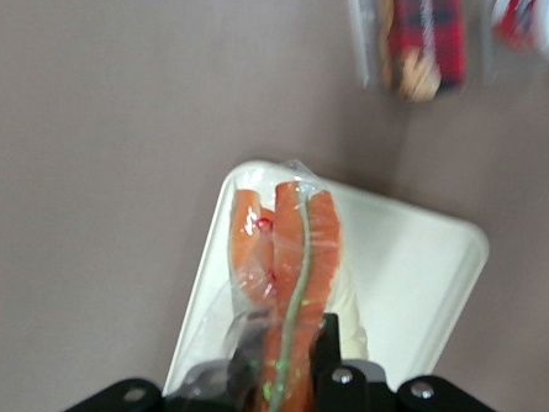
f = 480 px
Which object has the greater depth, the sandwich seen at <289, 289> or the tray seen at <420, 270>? tray
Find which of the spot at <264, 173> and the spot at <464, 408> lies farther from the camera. spot at <264, 173>
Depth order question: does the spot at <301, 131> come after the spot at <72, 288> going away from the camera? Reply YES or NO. NO
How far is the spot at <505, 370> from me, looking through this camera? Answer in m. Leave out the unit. 0.513
